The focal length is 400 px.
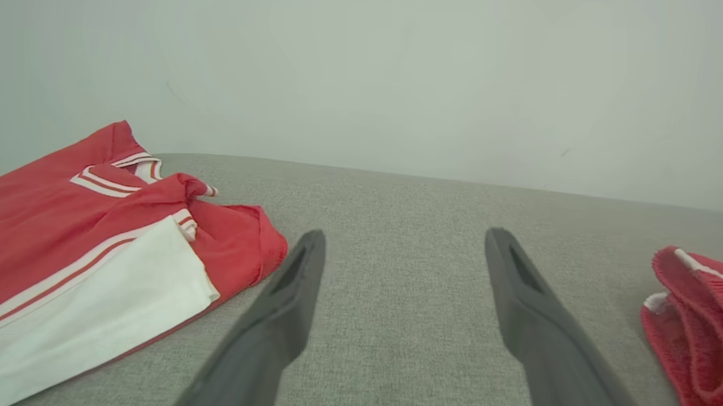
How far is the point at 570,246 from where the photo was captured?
1.048 ft

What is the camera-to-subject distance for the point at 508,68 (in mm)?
538

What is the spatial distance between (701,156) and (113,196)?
78.0cm

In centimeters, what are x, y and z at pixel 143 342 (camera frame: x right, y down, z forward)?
(-11.6, 7.5, 21.3)

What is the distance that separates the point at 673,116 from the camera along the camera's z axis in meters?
0.545

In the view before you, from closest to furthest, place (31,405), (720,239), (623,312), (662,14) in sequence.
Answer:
1. (31,405)
2. (623,312)
3. (720,239)
4. (662,14)

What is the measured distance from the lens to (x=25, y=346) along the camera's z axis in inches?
7.48

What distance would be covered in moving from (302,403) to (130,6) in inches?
22.55

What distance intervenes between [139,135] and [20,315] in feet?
1.529

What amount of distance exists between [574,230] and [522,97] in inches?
10.93

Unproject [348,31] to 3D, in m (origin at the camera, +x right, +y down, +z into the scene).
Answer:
(-0.014, -0.229, 0.537)

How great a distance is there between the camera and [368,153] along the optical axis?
60.8 centimetres

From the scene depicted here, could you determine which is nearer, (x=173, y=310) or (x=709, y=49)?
(x=173, y=310)

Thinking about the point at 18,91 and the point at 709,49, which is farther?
the point at 18,91

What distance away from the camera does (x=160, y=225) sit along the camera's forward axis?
0.809ft

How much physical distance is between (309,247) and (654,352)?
245 mm

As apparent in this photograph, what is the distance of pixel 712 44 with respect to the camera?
1.635 feet

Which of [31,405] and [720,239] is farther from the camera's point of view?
[720,239]

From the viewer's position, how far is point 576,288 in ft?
0.876

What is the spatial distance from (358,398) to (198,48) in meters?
0.530

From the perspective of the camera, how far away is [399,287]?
10.27 inches

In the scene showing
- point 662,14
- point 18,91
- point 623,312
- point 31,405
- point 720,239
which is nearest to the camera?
point 31,405

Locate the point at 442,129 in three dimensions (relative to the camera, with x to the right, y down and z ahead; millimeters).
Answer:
(124, -111, 584)
